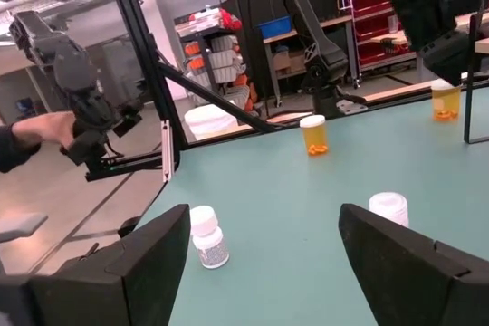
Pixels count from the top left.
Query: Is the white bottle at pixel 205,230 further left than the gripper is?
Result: yep
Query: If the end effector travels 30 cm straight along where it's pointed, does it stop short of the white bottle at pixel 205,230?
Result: nope
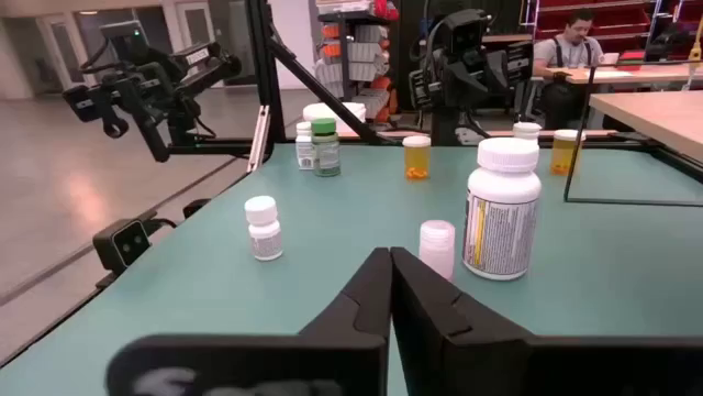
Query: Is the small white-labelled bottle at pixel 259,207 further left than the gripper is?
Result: yep
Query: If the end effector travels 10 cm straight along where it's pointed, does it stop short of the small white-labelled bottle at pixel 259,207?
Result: yep
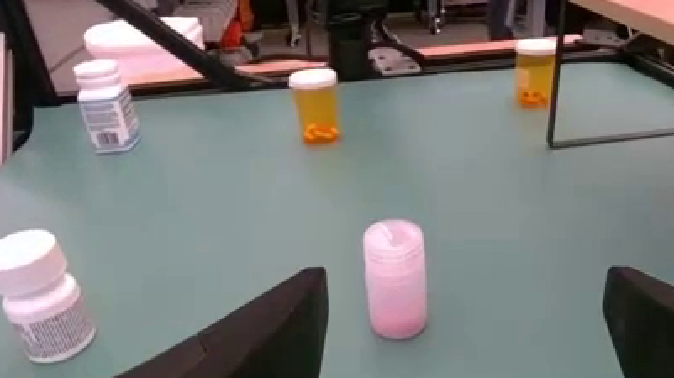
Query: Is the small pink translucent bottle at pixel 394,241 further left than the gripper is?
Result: yep
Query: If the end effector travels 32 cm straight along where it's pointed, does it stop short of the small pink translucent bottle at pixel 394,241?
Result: nope
